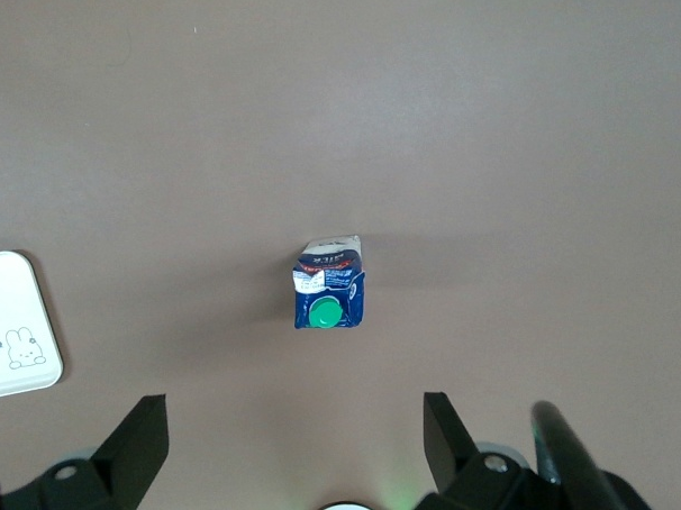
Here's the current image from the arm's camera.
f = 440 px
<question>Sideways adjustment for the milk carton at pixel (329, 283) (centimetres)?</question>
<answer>Right: 1.9 centimetres.</answer>
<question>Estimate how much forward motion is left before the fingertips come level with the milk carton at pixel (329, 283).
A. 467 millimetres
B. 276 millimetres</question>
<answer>B</answer>
